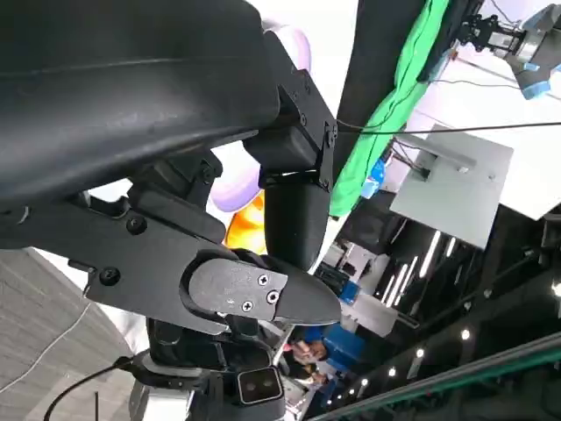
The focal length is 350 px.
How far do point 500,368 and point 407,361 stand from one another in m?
1.903

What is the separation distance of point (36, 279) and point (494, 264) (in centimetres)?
396.1

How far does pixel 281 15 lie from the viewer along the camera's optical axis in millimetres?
328

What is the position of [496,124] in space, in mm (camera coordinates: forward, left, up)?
(1709, -1057, 440)

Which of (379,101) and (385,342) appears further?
(385,342)

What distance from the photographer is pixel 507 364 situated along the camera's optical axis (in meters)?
2.395

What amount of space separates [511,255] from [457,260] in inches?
46.69

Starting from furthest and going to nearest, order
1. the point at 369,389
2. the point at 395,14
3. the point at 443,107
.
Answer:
the point at 369,389
the point at 443,107
the point at 395,14

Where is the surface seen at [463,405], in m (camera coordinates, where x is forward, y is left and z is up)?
(2.791, -1.457, -1.592)

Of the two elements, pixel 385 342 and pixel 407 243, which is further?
pixel 385 342

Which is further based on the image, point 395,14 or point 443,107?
point 443,107

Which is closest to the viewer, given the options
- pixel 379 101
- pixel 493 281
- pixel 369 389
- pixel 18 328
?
pixel 379 101

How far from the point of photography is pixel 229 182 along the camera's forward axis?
393 mm

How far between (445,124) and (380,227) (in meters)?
0.717

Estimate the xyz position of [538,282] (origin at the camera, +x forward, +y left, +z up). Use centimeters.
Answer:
(265.7, -197.5, -55.5)

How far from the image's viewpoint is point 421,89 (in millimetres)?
1058

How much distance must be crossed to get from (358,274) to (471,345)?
7.547ft

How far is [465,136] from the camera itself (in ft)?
4.489

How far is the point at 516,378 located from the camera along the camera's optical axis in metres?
2.417

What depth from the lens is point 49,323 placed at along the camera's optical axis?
1293 mm

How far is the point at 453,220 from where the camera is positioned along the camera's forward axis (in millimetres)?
1183

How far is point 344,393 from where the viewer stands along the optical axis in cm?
509.5

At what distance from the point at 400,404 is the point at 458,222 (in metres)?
3.418
